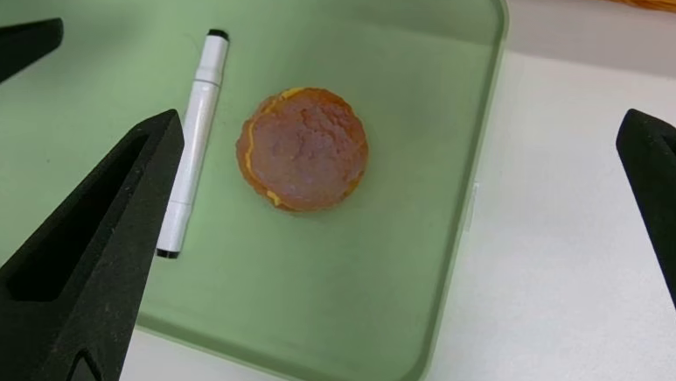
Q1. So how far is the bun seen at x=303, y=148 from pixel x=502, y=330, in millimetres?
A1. About 156 millimetres.

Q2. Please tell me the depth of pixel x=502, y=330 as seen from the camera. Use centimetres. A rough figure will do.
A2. 33 centimetres from the camera.

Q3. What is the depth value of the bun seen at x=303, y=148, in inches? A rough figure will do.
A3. Somewhere near 12 inches.

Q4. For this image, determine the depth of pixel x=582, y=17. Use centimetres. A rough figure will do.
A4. The depth is 35 centimetres.

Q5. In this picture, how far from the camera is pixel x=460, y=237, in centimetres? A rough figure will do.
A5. 34 centimetres.

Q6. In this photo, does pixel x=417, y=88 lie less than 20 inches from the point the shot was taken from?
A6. Yes

